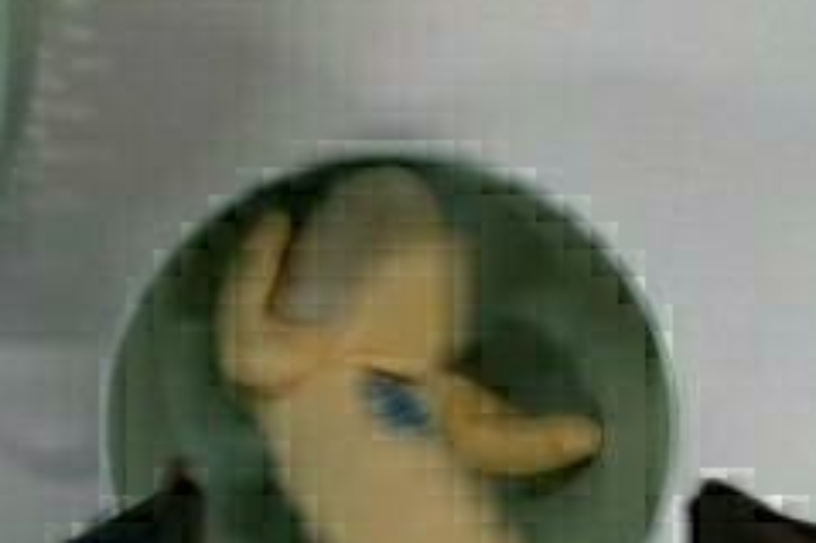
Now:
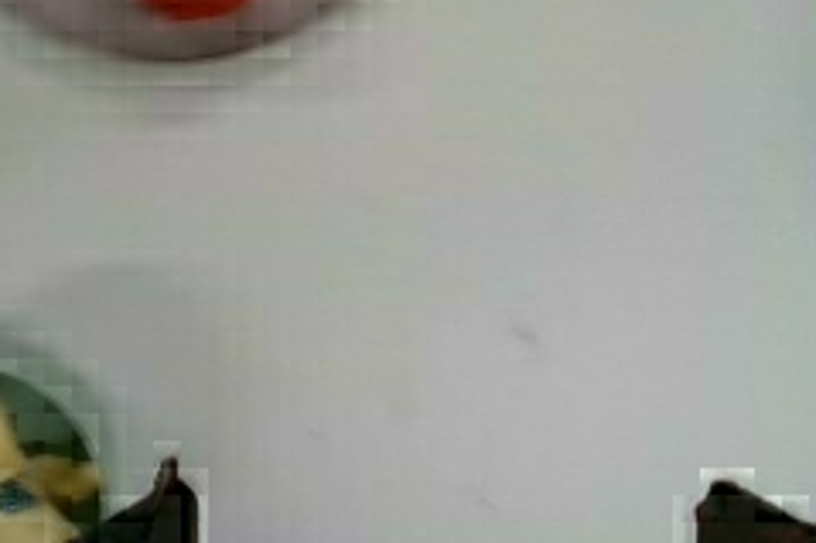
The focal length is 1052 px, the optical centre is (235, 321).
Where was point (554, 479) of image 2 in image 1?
out of view
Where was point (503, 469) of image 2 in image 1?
out of view
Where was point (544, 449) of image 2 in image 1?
out of view
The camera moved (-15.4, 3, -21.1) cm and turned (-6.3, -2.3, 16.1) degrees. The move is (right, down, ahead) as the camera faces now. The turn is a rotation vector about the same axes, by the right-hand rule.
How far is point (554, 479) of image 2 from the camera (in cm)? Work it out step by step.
Match in image 1: out of view, so can't triangulate
Depth by eye: about 44.8 cm
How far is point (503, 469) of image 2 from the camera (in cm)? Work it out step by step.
Match in image 1: out of view, so can't triangulate
Depth by eye: about 44.9 cm
